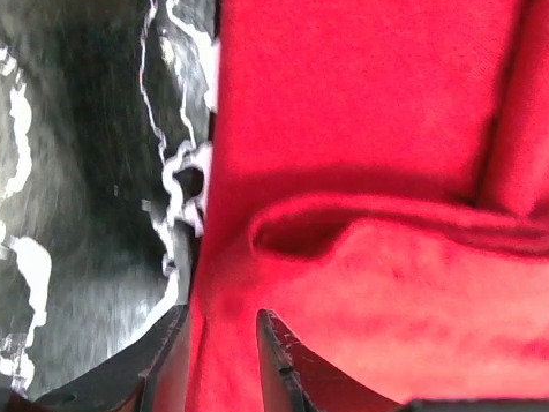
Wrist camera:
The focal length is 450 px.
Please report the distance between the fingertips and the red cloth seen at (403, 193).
Roughly 7.3 centimeters.

